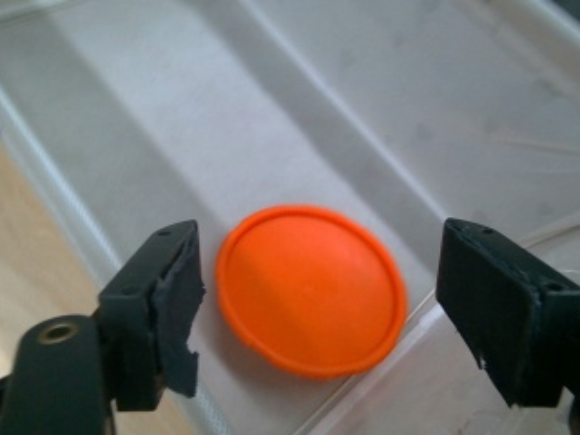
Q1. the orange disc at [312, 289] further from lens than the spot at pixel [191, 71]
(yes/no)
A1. no

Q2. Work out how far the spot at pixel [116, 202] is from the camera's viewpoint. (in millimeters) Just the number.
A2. 321

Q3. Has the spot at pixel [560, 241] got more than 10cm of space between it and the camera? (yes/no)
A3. yes

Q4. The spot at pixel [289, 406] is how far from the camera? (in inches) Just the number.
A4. 11.3

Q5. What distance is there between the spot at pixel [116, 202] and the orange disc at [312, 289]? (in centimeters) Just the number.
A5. 17.4

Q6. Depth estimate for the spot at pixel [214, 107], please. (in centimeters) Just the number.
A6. 37.5

